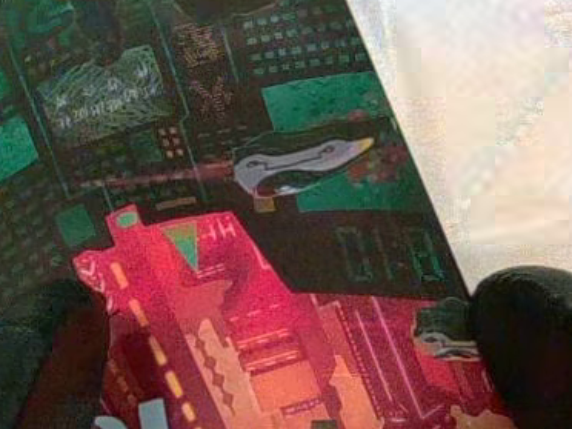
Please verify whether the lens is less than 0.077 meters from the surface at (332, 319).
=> Nope
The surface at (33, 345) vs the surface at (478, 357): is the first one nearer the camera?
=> Yep
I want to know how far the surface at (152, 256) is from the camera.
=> 0.116 meters
